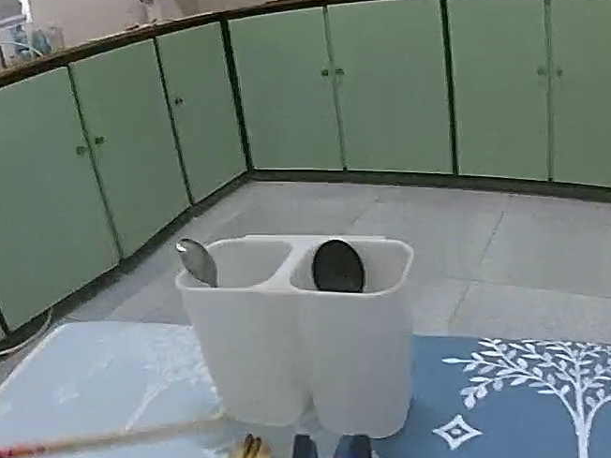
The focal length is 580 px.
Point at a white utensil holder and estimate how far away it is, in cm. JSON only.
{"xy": [283, 346], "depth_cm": 38.1}
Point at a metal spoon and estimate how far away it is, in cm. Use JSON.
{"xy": [200, 265], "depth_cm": 39.8}
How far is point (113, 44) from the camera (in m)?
1.684
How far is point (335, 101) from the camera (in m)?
2.194
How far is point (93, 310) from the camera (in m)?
1.717
